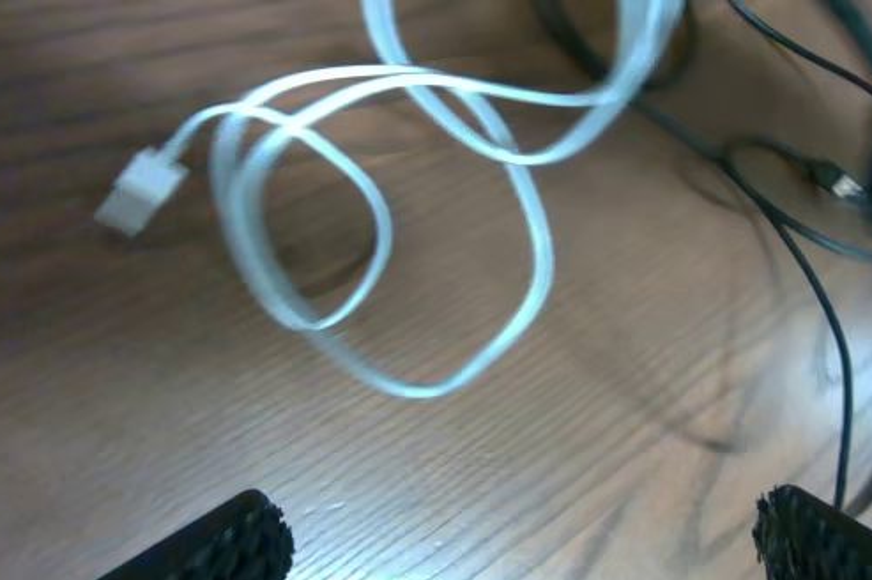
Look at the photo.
**Question:** Can u tell how long the small plug at pixel (147, 184) is
**Answer:** approximately 1.1 inches

**Question:** Give me the depth of the small plug at pixel (147, 184).
**Answer:** approximately 7.3 inches

